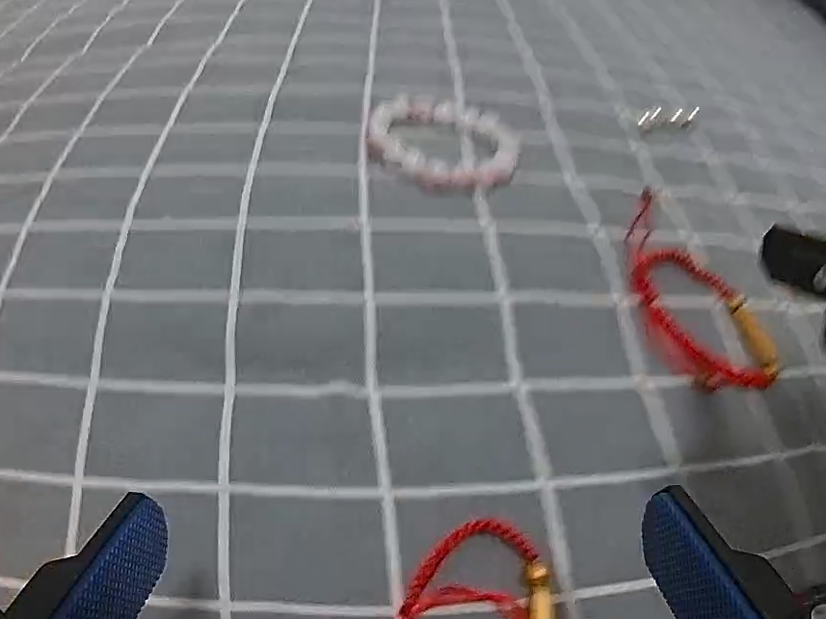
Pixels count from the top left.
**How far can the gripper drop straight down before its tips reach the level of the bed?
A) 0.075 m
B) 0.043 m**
B) 0.043 m

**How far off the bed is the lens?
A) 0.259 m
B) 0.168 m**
B) 0.168 m

